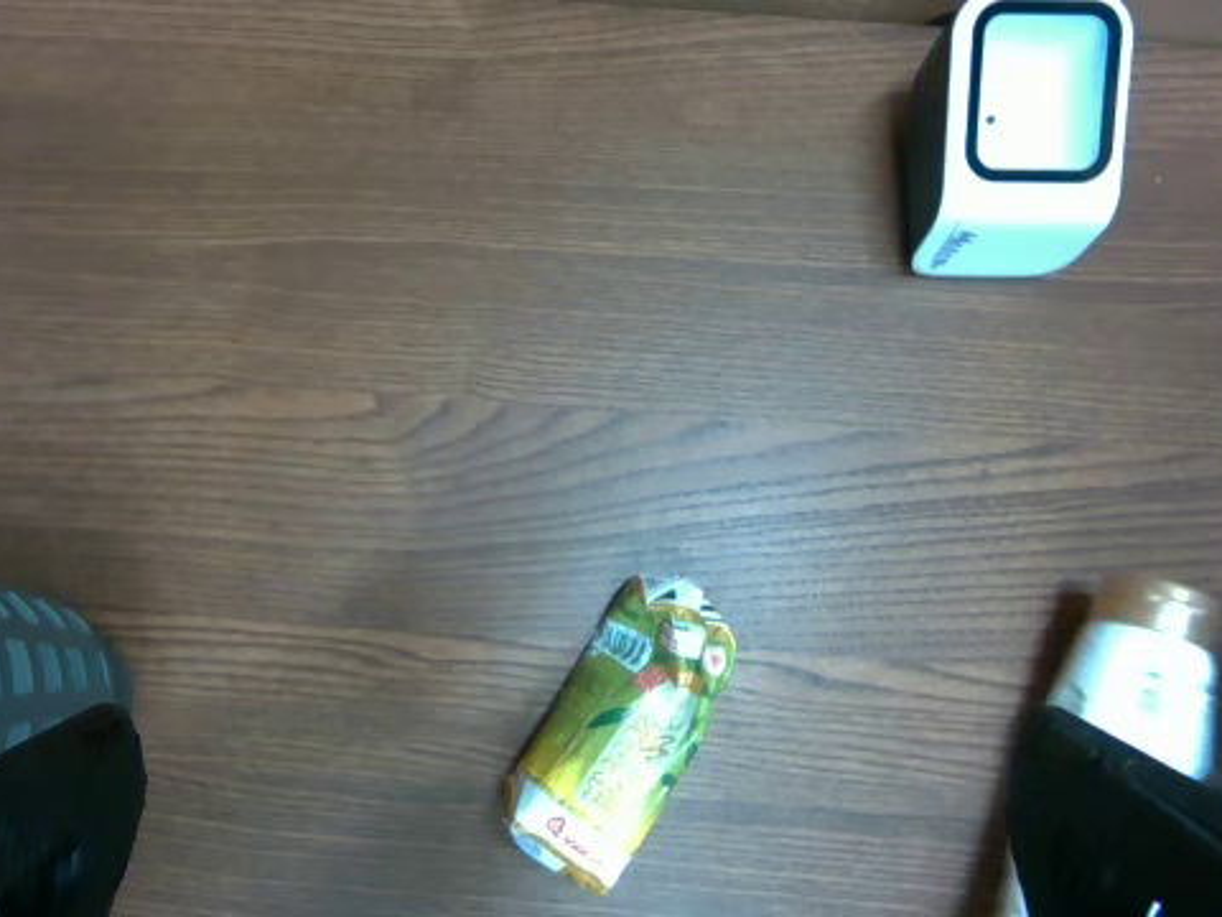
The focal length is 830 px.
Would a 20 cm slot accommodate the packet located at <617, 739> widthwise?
yes
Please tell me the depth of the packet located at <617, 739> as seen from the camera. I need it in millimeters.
363 mm
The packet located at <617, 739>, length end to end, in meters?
0.137 m
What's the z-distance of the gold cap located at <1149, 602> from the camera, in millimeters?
389 mm
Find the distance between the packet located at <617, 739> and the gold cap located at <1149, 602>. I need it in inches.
10.3 in
